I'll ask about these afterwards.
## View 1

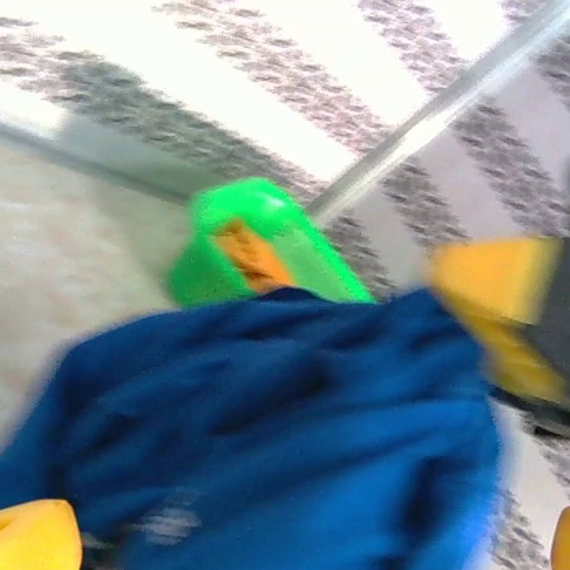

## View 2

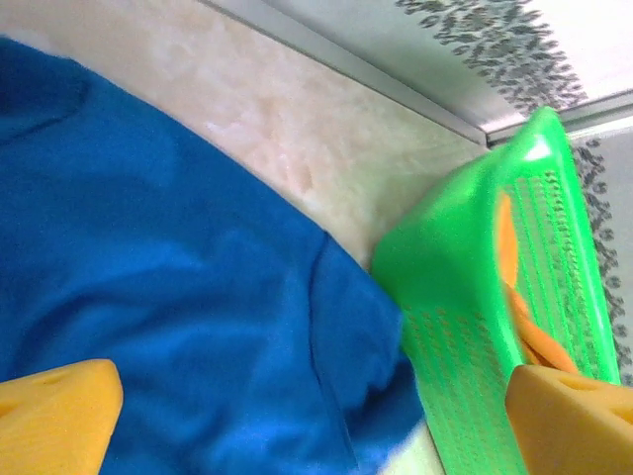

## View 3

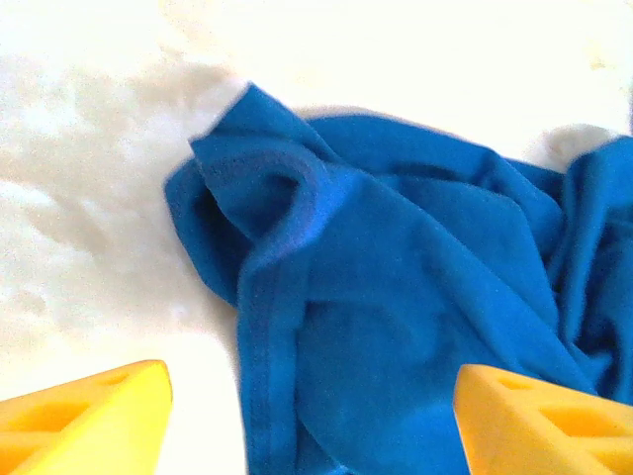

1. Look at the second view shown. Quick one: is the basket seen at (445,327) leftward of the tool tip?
nope
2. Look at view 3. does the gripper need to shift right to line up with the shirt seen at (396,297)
yep
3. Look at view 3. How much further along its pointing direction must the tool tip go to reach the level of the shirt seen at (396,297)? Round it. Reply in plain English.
Close to 5cm.
